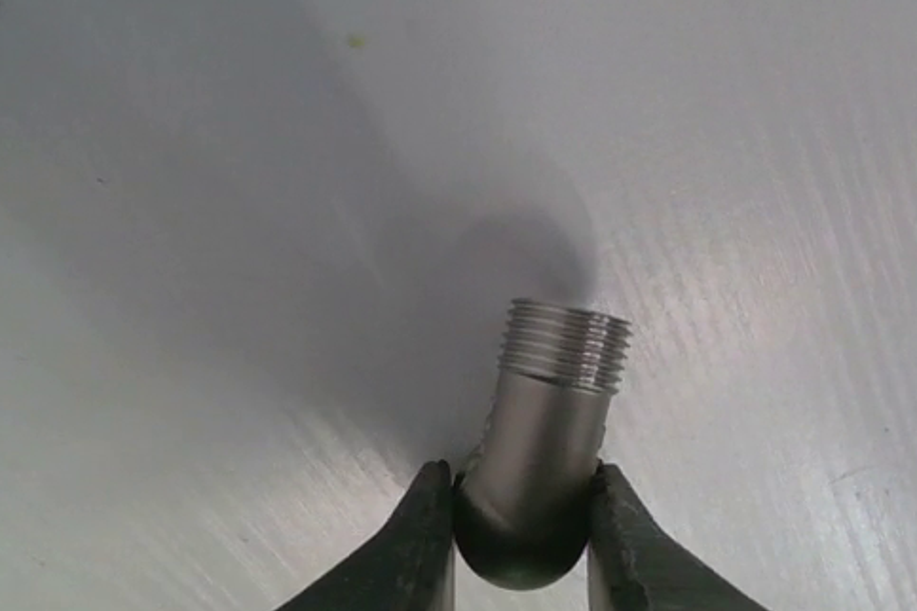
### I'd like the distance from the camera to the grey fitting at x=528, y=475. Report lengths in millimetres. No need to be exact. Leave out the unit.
125

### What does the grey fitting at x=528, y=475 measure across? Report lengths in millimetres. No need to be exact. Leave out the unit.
18

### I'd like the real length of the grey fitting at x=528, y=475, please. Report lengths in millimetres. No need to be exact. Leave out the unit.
45

